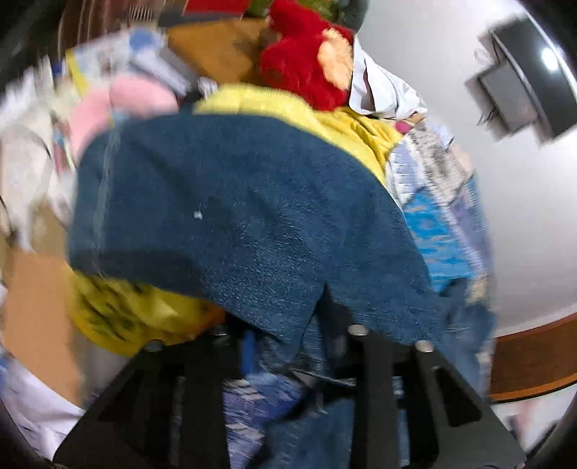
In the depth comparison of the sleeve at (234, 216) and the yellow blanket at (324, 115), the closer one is the sleeve.
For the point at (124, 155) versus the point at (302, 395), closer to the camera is the point at (124, 155).
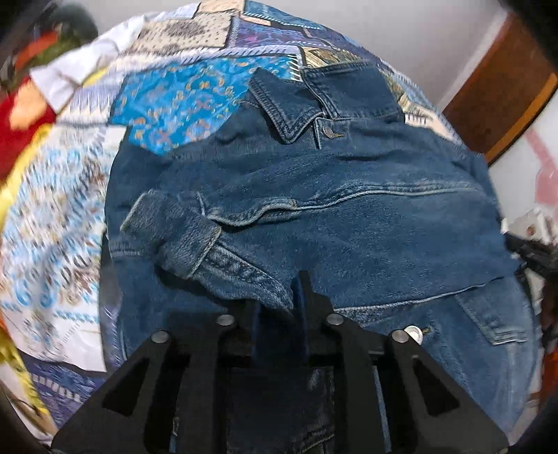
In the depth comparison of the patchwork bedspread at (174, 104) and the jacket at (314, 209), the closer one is the jacket.
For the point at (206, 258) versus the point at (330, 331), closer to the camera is the point at (330, 331).
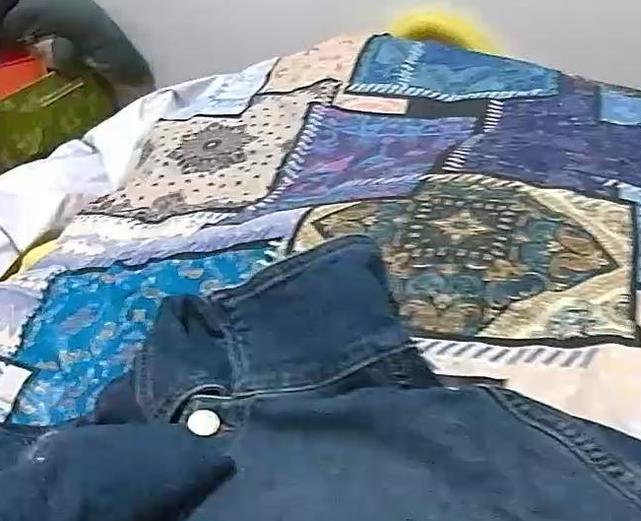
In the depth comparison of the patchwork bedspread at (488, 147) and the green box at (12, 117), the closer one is the patchwork bedspread.
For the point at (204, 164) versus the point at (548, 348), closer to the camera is the point at (548, 348).
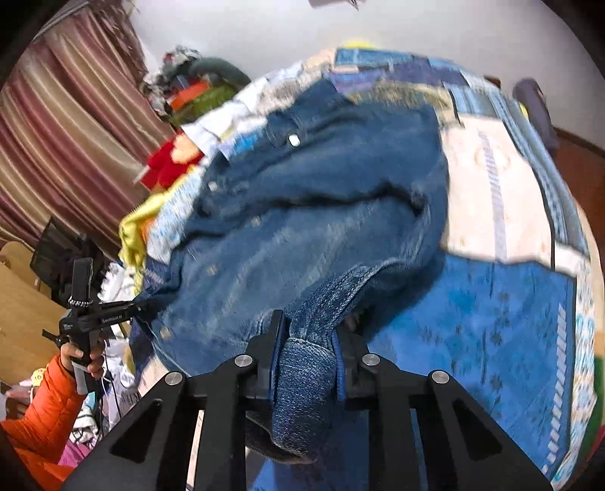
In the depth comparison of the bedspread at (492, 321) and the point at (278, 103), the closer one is the bedspread at (492, 321).
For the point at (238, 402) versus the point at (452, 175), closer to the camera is the point at (238, 402).
